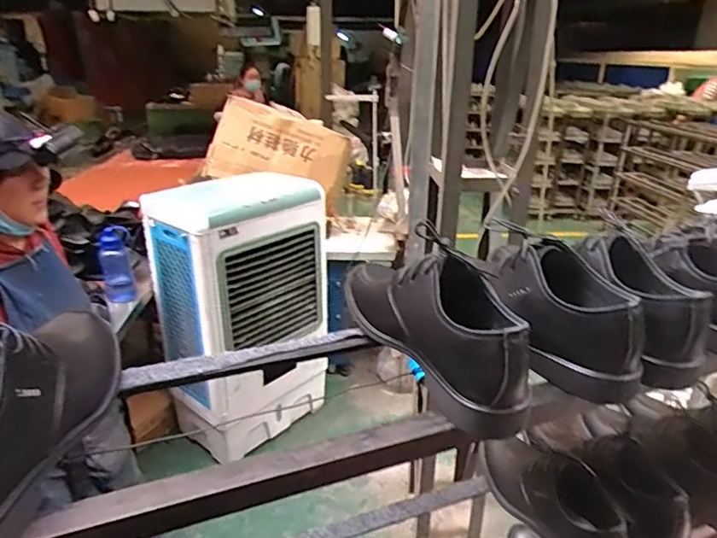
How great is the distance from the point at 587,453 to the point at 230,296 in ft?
4.83

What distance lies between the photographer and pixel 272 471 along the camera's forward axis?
40.3cm

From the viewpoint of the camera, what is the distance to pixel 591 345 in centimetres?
49.3

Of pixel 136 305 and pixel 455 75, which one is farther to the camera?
pixel 136 305

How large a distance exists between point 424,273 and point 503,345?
115 millimetres

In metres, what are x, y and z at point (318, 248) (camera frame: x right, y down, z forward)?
(-0.169, -0.085, 2.207)

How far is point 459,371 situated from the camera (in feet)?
1.47

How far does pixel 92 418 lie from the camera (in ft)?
1.45

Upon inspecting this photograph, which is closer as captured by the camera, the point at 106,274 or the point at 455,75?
the point at 455,75

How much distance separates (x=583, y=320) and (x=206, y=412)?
1821mm

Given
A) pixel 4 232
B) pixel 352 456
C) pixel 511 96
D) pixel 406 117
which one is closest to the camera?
pixel 352 456

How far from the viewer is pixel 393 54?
2.48 meters

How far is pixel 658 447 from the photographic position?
0.76m

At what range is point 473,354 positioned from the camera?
435mm

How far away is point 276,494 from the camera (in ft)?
1.34

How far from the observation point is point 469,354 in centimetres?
43.7

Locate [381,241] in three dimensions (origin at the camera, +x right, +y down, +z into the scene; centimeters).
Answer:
(11.5, -14.2, 265.0)

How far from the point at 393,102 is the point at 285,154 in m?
0.65

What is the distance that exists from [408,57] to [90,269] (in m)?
1.69

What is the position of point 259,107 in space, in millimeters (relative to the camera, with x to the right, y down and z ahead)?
(-469, -769, 2469)

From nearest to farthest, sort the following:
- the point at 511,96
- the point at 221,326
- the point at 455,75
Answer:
1. the point at 455,75
2. the point at 511,96
3. the point at 221,326

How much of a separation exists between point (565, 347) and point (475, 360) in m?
0.13

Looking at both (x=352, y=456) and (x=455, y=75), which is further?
(x=455, y=75)
